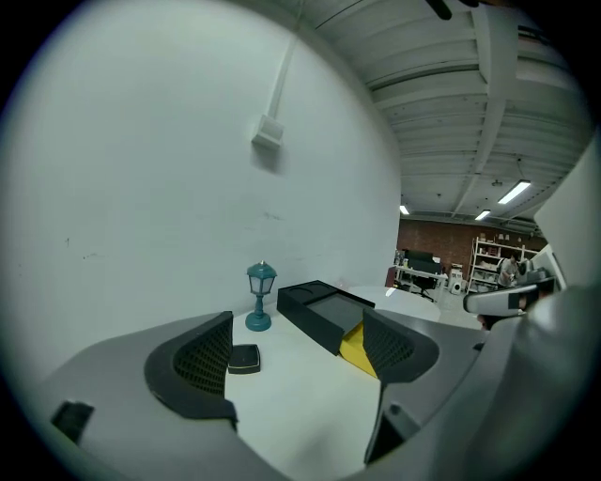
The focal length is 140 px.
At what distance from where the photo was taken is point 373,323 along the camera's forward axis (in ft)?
0.24

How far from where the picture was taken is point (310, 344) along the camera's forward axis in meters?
0.31

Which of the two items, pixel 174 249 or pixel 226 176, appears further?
pixel 226 176

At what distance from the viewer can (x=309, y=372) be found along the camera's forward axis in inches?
8.96

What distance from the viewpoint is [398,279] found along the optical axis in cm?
348.3

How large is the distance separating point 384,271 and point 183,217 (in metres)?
1.80

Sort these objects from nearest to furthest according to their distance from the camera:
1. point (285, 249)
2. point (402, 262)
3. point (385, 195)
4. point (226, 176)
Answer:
point (226, 176), point (285, 249), point (385, 195), point (402, 262)

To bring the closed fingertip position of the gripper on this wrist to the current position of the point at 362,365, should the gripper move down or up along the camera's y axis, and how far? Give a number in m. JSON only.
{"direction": "down", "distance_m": 0.208}

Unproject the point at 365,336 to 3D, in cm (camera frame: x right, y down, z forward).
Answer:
(4.3, 6.2, 7.9)

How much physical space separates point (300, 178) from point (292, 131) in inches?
7.64

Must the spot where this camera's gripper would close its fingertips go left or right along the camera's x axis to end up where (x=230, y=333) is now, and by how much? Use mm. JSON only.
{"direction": "left", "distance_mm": 54}

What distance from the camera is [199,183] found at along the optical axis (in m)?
0.30

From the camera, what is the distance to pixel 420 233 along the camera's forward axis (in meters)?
4.22

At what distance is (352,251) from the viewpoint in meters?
0.86

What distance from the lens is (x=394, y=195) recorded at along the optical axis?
4.894ft

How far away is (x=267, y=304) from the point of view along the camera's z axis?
479mm

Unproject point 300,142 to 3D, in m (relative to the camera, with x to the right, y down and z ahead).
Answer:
(0.000, -0.401, 0.494)

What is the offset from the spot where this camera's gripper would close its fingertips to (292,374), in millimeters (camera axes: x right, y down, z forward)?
(-25, 208, 110)

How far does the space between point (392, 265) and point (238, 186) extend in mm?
2049

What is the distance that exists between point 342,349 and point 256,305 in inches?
9.55

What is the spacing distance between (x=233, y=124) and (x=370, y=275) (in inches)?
52.76

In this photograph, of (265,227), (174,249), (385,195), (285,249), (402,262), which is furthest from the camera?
(402,262)

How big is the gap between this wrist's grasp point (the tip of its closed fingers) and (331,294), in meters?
0.41

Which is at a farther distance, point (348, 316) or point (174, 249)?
point (348, 316)

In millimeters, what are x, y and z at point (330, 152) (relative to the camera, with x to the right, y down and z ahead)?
(142, -441, 615)

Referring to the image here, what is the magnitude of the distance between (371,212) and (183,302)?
3.864ft

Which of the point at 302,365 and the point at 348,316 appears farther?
the point at 348,316
